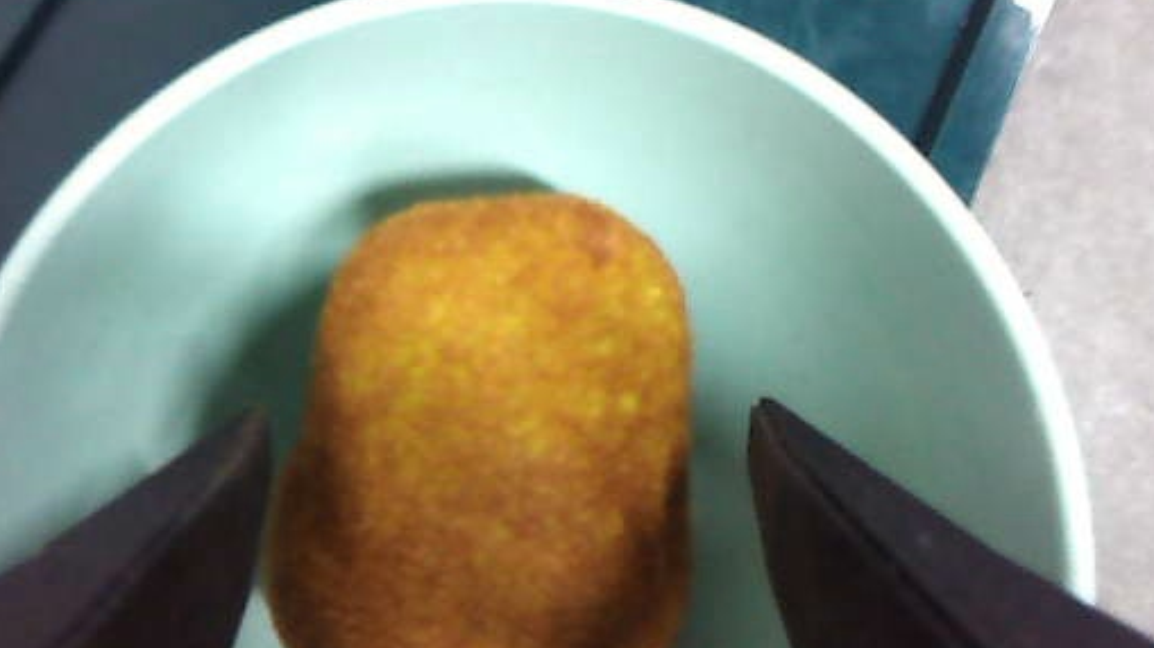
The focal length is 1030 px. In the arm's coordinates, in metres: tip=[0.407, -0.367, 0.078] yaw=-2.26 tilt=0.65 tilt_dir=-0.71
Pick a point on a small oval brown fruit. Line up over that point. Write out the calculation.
Small oval brown fruit: at (484, 458)
Where the gripper would land: (522, 434)
Error right in the picture ≈ -0.005 m
Error up in the picture ≈ -0.003 m
Picture right, in the arm's axes = (cos(yaw), sin(yaw)) = (cos(-2.26), sin(-2.26)) = (-0.636, -0.772)
Picture up, in the arm's axes = (-sin(yaw), cos(yaw)) = (0.772, -0.636)
Move = error right × picture right + error up × picture up = -0.005 × (-0.636, -0.772) + (-0.003) × (0.772, -0.636) = (0.001, 0.006) m
Goal = tip + move = (0.407, -0.367) + (0.001, 0.006) = (0.408, -0.361) m
Distance to move = √(0.001² + 0.006²) = 0.006 m
Lined up before the move (within 0.02 m)? 0.006 < 0.02, so yes
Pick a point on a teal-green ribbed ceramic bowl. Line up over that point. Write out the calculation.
Teal-green ribbed ceramic bowl: at (858, 234)
Where the gripper would land: (522, 434)
Error right in the picture ≈ 0.041 m
Error up in the picture ≈ 0.024 m
Picture right, in the arm's axes = (cos(yaw), sin(yaw)) = (cos(-2.26), sin(-2.26)) = (-0.636, -0.772)
Picture up, in the arm's axes = (-sin(yaw), cos(yaw)) = (0.772, -0.636)
Move = error right × picture right + error up × picture up = 0.041 × (-0.636, -0.772) + 0.024 × (0.772, -0.636) = (-0.008, -0.047) m
Goal = tip + move = (0.407, -0.367) + (-0.008, -0.047) = (0.399, -0.414) m
Distance to move = √((-0.008)² + (-0.047)²) = 0.048 m
Lined up before the move (within 0.02 m)? 0.048 ≥ 0.02, so no
